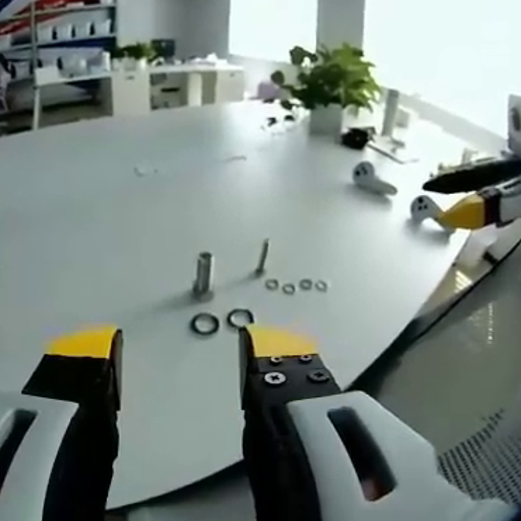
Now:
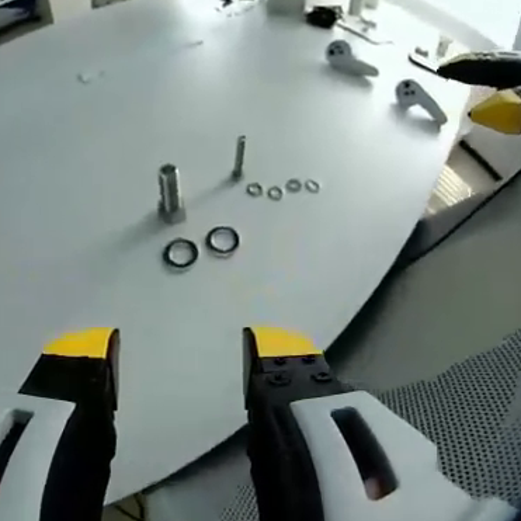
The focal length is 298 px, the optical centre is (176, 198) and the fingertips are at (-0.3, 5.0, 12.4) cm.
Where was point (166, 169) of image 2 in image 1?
[204, 255]
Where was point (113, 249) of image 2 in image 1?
[146, 312]
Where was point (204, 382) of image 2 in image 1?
[207, 427]
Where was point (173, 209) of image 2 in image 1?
[204, 289]
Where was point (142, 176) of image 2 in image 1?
[181, 261]
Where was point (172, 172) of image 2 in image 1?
[208, 258]
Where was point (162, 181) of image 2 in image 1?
[199, 264]
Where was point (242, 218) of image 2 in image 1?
[259, 305]
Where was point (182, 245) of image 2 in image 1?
[207, 318]
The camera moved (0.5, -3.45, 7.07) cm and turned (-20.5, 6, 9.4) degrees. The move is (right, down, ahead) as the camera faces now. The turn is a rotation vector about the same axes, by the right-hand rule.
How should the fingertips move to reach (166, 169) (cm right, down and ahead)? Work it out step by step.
Same point in image 1: (204, 255)
Lens distortion: small
Corrected for the turn = (204, 255) rotated by (20.5, -6, -9.4) degrees = (173, 145)
Shift in y = 145 - 169 = -24 px
Pixels from centre = 145 - 198 = -53 px
Depth = (focal length * move down - pixels from centre * move ahead) / shift = (298 * (-3.45) - (-53) * 7.07) / (-24) = (-1028.1 - (-374.71)) / (-24) = -653.39 / (-24) = 27.2 cm
Right of the camera = (x - centre x) * depth / focal length = (166 - 176) * 27.2 / 298 = -0.9 cm
Down from the camera = (y - centre y) * depth / focal length = (169 - 198) * 27.2 / 298 = -2.6 cm
Offset = (right, down, depth) - fingertips = (-0.9, -2.6, 27.2) - (-0.3, 5.0, 12.4) = (-0.6, -7.6, 14.8) cm
Between the fingers? no
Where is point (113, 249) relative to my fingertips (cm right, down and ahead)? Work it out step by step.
Same point in image 1: (146, 312)
Lens distortion: too large to triangulate
Depth ≈ 30.0 cm
Right of the camera ≈ -6.5 cm
Down from the camera ≈ 5.2 cm
Offset = (right, down, depth) - fingertips = (-6.5, 5.2, 30.0) - (-0.3, 5.0, 12.4) = (-6.2, 0.2, 17.6) cm
Between the fingers? no
